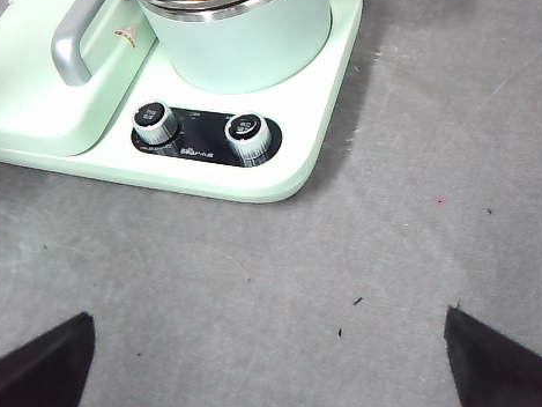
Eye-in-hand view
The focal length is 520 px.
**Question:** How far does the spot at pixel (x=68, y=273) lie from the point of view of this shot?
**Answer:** Roughly 45.5 cm from the viewpoint.

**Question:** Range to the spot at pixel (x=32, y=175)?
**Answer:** It's roughly 52.5 cm from the lens.

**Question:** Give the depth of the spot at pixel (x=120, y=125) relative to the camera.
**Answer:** Depth: 45.3 cm.

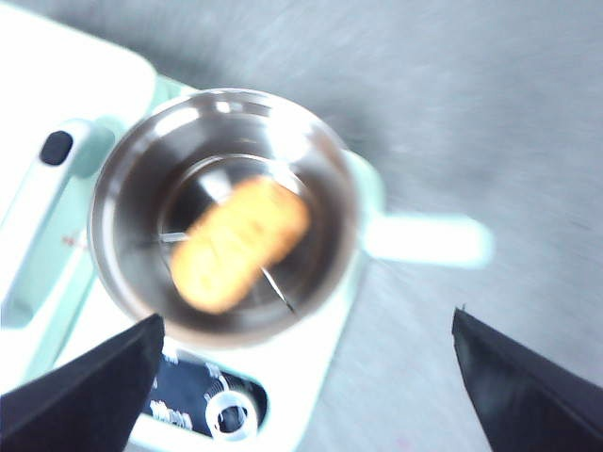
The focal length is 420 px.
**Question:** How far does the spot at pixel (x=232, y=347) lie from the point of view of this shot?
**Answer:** Roughly 23.3 cm from the viewpoint.

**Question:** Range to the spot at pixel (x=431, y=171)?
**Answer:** It's roughly 39.7 cm from the lens.

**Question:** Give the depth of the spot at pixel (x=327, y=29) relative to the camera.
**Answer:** Depth: 40.1 cm.

